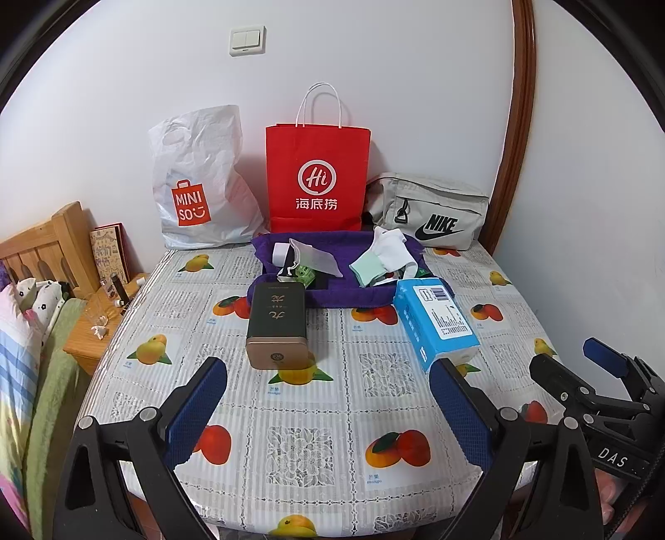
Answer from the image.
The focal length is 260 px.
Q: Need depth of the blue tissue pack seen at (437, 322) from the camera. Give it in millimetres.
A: 358 millimetres
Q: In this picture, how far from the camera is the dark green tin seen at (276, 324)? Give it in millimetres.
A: 331 millimetres
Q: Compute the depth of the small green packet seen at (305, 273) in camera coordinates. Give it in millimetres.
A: 457 millimetres
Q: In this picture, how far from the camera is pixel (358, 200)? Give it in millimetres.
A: 574 millimetres
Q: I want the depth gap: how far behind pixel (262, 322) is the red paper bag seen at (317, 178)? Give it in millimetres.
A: 204 millimetres
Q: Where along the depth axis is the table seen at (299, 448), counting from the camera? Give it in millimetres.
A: 262 millimetres
